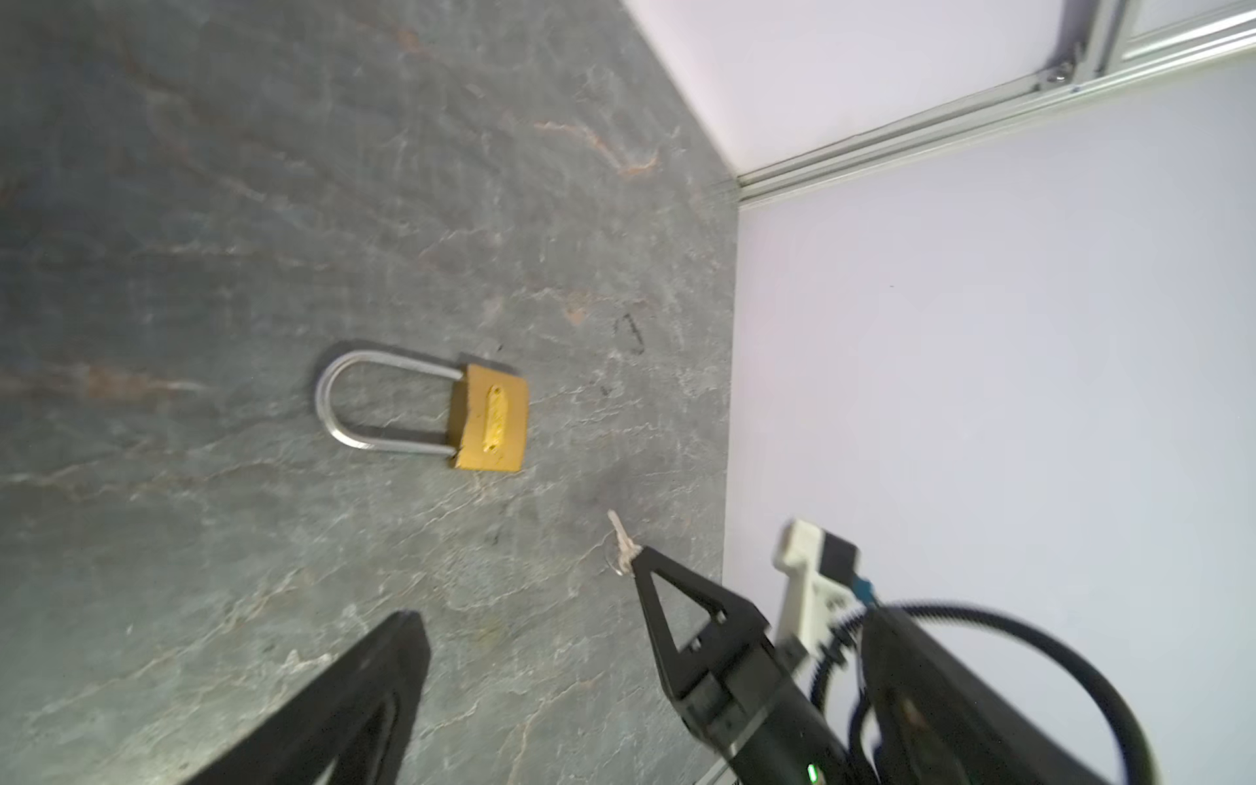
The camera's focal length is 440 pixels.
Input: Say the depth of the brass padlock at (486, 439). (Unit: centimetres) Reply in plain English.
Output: The distance between the lens and the brass padlock at (486, 439) is 25.8 centimetres.
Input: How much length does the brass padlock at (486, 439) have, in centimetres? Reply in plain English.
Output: Measured along its longest side, the brass padlock at (486, 439) is about 11.1 centimetres.
